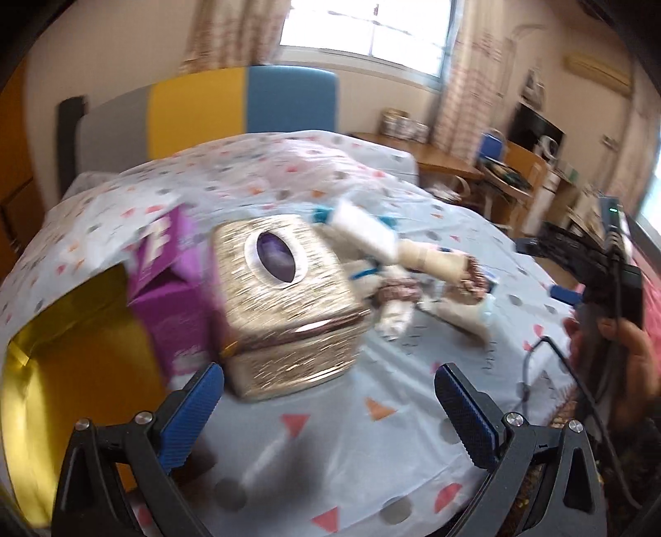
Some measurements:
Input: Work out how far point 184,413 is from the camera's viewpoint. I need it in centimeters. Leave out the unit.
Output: 7.1
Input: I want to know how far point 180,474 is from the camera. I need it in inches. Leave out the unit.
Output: 6.0
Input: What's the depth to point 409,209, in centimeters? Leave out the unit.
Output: 57.3
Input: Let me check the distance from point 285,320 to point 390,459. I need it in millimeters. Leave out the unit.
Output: 163
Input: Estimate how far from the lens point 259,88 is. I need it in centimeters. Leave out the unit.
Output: 71.2
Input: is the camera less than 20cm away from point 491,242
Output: no
